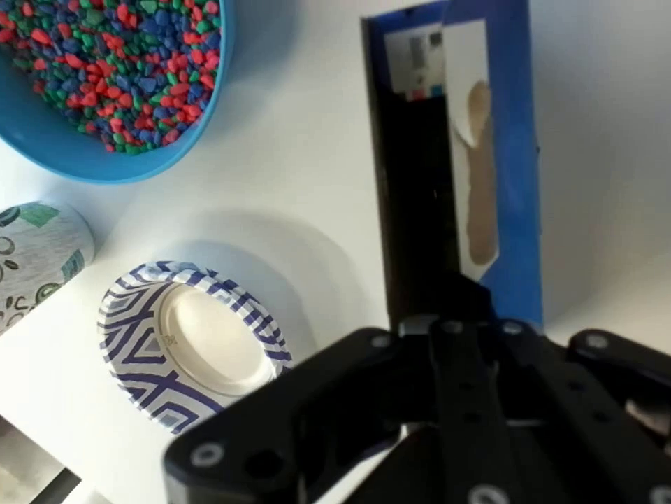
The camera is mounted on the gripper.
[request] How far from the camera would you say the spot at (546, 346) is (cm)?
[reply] About 11.9 cm.
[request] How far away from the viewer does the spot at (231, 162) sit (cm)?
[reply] About 33.0 cm.
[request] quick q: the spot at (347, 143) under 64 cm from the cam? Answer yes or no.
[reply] Yes.
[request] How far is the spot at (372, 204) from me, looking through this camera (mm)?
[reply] About 311 mm.
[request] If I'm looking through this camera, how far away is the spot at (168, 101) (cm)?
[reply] About 27.7 cm.
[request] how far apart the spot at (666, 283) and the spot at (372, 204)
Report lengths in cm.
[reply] About 17.1 cm.
